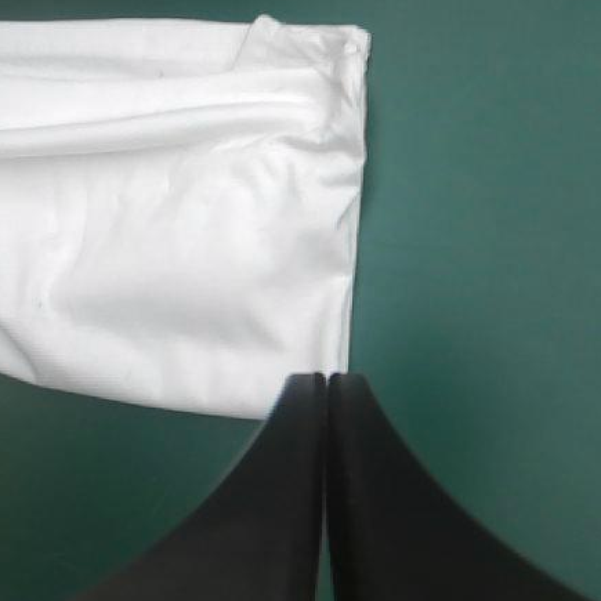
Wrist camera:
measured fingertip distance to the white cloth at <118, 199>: 26.0 cm
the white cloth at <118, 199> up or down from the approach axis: down
